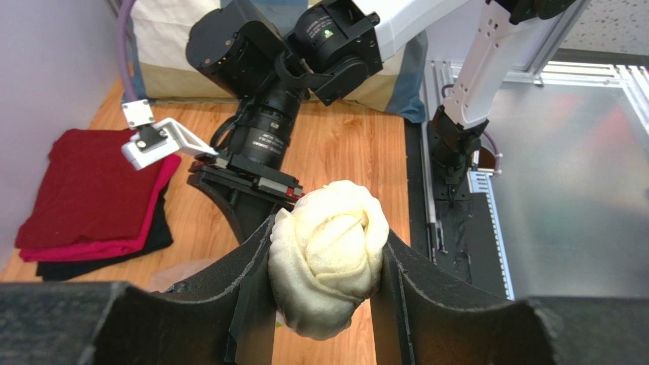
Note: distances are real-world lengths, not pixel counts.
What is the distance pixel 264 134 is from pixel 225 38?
0.089 metres

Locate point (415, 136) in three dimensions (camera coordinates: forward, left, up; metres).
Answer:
(0.729, -0.191, 0.110)

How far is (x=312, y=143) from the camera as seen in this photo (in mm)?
709

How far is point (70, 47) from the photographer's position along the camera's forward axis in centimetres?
66.7

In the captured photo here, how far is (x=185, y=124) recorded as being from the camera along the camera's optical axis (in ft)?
2.406

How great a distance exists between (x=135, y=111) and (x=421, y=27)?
273mm

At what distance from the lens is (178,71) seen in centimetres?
68.3

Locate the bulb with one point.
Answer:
(329,255)

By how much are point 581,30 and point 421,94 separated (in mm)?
2055

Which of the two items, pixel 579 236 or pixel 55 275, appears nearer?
pixel 55 275

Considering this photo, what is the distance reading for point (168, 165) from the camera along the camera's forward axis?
0.651 metres

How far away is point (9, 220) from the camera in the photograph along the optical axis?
569mm

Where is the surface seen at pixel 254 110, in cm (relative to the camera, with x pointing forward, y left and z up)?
(31.3, 7.1, 7.2)

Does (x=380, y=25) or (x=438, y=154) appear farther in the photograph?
(x=438, y=154)

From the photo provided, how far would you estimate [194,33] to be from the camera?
0.272 metres

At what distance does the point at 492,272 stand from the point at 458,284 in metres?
0.561

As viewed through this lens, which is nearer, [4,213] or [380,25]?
[380,25]

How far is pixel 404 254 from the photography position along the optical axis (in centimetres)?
11.3
